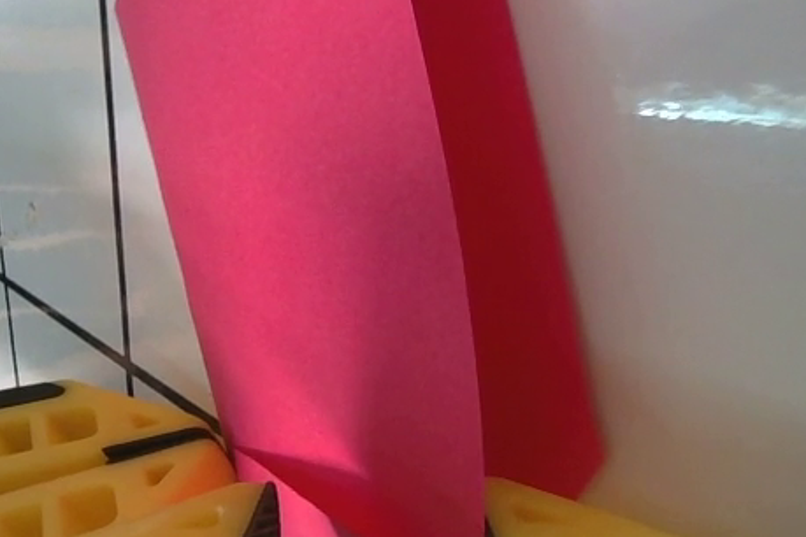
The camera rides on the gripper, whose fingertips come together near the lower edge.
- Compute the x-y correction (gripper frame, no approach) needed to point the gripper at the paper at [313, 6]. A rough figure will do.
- left by 0.01 m, then up by 0.06 m
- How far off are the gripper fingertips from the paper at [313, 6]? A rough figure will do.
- 0.07 m
